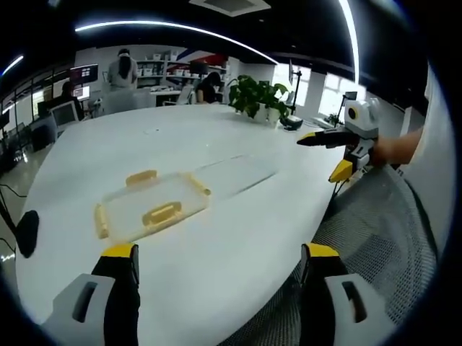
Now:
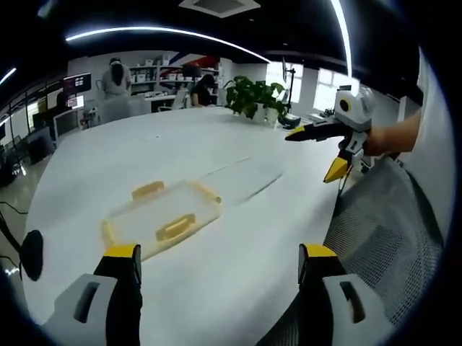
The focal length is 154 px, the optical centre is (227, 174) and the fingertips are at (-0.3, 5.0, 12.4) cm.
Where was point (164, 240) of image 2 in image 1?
[149, 224]
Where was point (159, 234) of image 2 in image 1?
[145, 219]
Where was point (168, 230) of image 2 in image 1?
[154, 215]
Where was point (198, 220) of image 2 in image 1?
[185, 209]
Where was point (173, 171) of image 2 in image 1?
[170, 163]
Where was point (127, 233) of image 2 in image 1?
[117, 216]
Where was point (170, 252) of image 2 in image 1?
[155, 237]
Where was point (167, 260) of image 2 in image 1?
[151, 244]
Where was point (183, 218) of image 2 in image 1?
[169, 205]
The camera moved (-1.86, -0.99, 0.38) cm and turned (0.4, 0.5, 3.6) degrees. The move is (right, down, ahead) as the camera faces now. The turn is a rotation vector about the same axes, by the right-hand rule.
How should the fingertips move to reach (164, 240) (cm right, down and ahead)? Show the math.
In image 1: (149, 224)
Lens distortion: too large to triangulate
Depth by eye ≈ 17.2 cm
Right of the camera ≈ -8.1 cm
Down from the camera ≈ 8.4 cm
Offset = (right, down, depth) - fingertips = (-8.1, 8.4, 17.2) - (-0.3, 5.0, 12.4) = (-7.8, 3.4, 4.8) cm
Between the fingers? no
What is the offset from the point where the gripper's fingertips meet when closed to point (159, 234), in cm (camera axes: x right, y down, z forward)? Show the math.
In image 1: (145, 219)
Lens distortion: too large to triangulate
Depth by eye ≈ 16.6 cm
Right of the camera ≈ -8.4 cm
Down from the camera ≈ 7.4 cm
Offset = (right, down, depth) - fingertips = (-8.4, 7.4, 16.6) - (-0.3, 5.0, 12.4) = (-8.1, 2.4, 4.2) cm
Between the fingers? no
